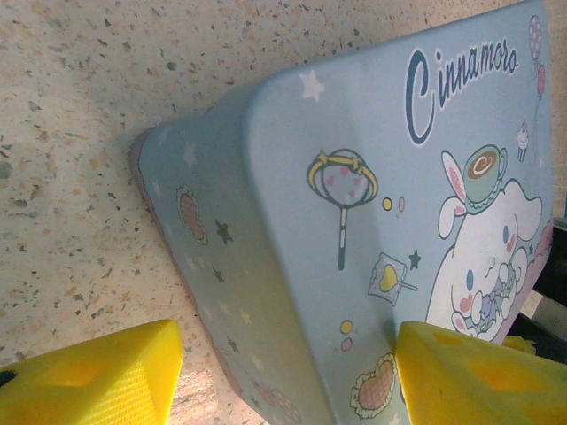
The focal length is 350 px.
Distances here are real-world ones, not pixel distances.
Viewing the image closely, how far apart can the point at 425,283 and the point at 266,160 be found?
0.066 m

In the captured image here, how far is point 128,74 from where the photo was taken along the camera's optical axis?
0.114 meters

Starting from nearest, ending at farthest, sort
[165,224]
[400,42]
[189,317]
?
[400,42] < [165,224] < [189,317]

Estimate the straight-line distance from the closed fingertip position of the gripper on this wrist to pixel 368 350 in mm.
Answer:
21

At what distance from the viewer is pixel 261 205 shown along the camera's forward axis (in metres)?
0.062

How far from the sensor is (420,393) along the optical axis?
0.256ft

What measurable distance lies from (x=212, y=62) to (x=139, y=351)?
0.107 metres

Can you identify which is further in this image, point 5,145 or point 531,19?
point 531,19

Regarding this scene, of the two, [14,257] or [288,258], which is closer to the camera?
[288,258]

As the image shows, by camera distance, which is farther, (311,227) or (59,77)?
(59,77)

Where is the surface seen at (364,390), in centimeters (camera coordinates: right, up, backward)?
(2.0, -4.4, -8.5)

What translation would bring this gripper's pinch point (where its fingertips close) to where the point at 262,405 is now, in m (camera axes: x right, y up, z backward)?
(-0.009, -0.035, -0.029)

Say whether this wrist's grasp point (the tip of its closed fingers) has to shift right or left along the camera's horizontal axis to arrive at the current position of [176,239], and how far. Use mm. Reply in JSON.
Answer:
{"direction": "left", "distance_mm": 36}

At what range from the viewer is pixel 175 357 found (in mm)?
90

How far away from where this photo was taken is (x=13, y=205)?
0.319 feet

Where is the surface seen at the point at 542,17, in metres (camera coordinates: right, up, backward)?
(0.108, 0.081, -0.143)

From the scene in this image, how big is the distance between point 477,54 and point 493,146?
3.3 centimetres

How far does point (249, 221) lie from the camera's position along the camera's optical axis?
0.223 feet

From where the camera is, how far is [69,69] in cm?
10.4

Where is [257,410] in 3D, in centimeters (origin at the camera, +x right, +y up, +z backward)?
(-1.0, -7.6, -13.1)

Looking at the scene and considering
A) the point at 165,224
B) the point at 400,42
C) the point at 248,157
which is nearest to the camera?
the point at 248,157

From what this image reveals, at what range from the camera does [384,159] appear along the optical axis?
3.25 inches

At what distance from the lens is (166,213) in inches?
4.25

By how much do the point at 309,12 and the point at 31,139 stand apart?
0.130 meters

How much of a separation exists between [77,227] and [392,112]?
9.9cm

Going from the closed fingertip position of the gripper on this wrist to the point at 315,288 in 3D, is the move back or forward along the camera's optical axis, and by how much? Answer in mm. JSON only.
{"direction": "back", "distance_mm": 21}

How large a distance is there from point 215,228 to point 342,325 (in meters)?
0.037
